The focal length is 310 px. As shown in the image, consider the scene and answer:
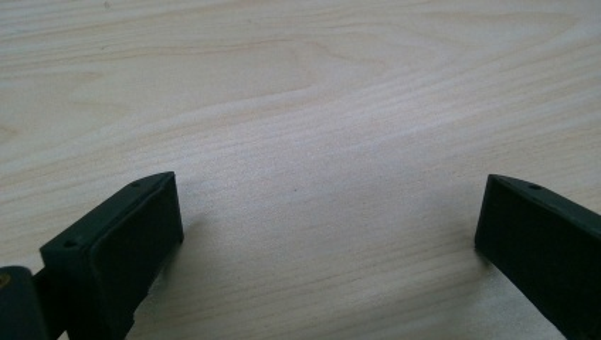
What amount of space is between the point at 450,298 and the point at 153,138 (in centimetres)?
11.6

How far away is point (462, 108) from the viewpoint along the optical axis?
122mm

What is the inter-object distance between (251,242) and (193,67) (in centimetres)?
8.1

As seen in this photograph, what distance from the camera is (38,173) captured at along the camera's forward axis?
11.2 cm

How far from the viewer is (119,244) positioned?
6.3cm

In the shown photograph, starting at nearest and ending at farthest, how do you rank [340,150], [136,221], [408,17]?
[136,221], [340,150], [408,17]

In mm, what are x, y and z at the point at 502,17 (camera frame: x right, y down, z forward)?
(95, -72, 144)

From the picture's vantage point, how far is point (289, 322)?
9.0cm

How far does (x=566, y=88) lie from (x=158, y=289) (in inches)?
6.75

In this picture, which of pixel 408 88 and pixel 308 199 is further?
pixel 408 88

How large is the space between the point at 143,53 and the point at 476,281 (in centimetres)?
15.7

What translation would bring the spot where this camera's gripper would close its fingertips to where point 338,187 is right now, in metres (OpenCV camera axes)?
(0.003, -0.001, -0.006)

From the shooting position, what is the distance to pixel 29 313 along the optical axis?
0.049 m

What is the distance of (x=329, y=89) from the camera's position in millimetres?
126

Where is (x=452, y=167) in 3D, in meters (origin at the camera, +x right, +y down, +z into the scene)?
(0.055, -0.001, 0.111)

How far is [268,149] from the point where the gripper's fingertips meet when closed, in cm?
2.6

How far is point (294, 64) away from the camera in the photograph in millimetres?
132

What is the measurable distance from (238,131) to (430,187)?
0.239 ft

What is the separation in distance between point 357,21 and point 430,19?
0.112ft

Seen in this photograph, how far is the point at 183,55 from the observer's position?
0.135 metres

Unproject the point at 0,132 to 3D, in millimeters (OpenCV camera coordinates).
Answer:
(-117, -15, 119)

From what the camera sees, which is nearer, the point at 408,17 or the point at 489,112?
the point at 489,112

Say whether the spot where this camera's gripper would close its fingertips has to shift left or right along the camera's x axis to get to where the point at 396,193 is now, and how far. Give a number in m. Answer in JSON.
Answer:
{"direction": "right", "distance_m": 0.024}

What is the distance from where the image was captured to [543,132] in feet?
0.383

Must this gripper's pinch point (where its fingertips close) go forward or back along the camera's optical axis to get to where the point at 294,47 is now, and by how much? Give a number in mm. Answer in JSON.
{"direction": "forward", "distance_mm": 23}

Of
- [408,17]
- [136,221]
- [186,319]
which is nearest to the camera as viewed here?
[136,221]
